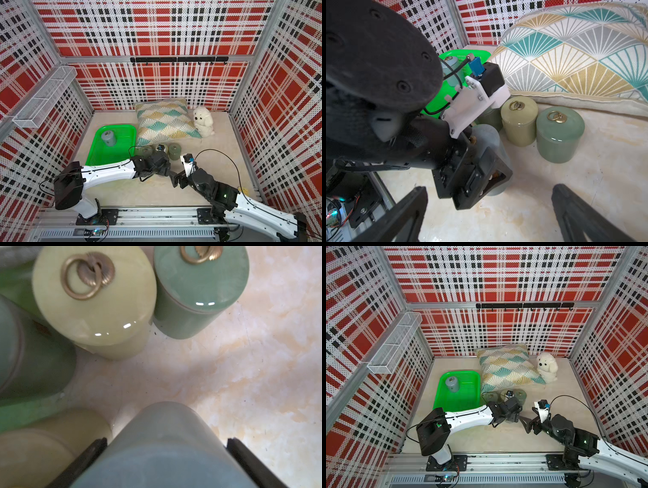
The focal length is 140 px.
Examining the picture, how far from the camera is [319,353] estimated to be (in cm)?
21.9

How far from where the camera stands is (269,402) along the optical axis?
0.660 feet

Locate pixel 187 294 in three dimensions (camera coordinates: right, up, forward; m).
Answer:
(0.019, 0.050, 0.104)

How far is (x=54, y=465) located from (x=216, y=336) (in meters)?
0.202

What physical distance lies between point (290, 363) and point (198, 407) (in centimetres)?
15.9

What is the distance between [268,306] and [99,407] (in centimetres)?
27.5

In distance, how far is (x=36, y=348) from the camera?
106 millimetres

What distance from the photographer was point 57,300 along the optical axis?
0.287ft

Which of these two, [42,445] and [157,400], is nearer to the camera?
[42,445]

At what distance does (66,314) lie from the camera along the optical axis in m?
0.088

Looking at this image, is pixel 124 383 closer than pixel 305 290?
Yes

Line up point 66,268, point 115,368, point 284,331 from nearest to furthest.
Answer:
point 66,268, point 115,368, point 284,331

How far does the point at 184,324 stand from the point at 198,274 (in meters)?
0.046

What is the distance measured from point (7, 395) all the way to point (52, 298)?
0.221 feet

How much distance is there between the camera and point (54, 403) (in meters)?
0.165

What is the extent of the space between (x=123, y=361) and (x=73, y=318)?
9.3 centimetres

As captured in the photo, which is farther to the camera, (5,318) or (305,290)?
(305,290)

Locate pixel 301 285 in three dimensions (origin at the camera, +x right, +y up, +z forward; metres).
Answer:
(0.229, 0.124, 0.225)

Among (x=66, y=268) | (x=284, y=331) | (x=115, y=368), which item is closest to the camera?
(x=66, y=268)

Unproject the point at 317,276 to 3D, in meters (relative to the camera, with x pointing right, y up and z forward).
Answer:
(0.265, 0.142, 0.231)

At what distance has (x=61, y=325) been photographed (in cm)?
9.0

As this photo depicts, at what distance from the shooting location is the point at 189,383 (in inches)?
7.41

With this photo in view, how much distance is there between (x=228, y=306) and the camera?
11.0cm
